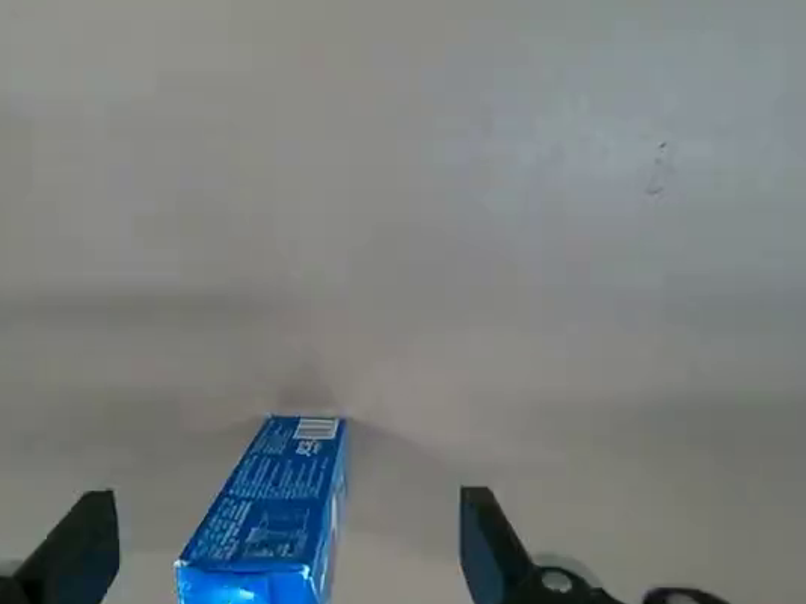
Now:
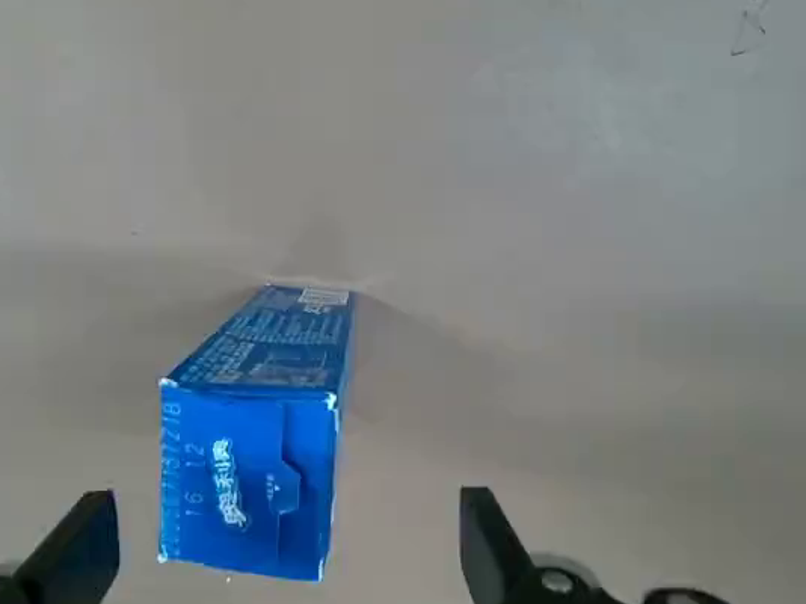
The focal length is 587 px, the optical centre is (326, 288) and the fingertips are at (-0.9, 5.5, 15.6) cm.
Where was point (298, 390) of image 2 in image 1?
[281, 562]
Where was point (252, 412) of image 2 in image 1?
[245, 586]
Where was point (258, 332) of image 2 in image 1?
[256, 487]
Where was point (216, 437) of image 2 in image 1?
out of view
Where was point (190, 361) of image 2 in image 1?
[199, 533]
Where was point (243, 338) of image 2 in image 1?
[243, 497]
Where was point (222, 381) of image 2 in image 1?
[223, 555]
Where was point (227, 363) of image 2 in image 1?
[228, 530]
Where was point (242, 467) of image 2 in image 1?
out of view
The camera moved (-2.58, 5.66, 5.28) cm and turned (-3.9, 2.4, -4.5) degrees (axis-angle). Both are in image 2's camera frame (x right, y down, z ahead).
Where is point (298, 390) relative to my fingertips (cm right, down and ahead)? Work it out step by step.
Match in image 1: (281, 562)
Lens distortion: small
Without the rotation = (281, 562) rotated by (3.9, -2.4, 4.5) degrees = (238, 511)
Disparity in y = 511 − 390 = 121 px
Pixels from centre = 511 − 288 = 223 px
Depth = (focal length × move down − pixels from centre × move ahead) / disparity = (587 × 5.66 − 223 × 5.28) / 121 = (3322.42 − 1177.44) / 121 = 2144.98 / 121 = 17.7 cm
Right of the camera = (x − centre x) × depth / focal length = (298 − 326) × 17.7 / 587 = -0.8 cm
Down from the camera = (y − centre y) × depth / focal length = (390 − 288) × 17.7 / 587 = 3.1 cm
From the fingertips = (right, down, depth) − fingertips = (-0.8, 3.1, 17.7) − (-0.9, 5.5, 15.6) = (0.1, -2.4, 2.1) cm
Between the fingers? no
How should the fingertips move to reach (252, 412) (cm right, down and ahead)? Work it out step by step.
Match in image 1: (245, 586)
Lens distortion: small
Without the rotation = (245, 586) rotated by (3.9, -2.4, 4.5) degrees = (202, 531)
Disparity in y = 531 − 412 = 119 px
Pixels from centre = 531 − 288 = 243 px
Depth = (focal length × move down − pixels from centre × move ahead) / disparity = (587 × 5.66 − 243 × 5.28) / 119 = (3322.42 − 1283.04) / 119 = 2039.38 / 119 = 17.1 cm
Right of the camera = (x − centre x) × depth / focal length = (252 − 326) × 17.1 / 587 = -2.2 cm
Down from the camera = (y − centre y) × depth / focal length = (412 − 288) × 17.1 / 587 = 3.6 cm
From the fingertips = (right, down, depth) − fingertips = (-2.2, 3.6, 17.1) − (-0.9, 5.5, 15.6) = (-1.3, -1.9, 1.5) cm
Between the fingers? no
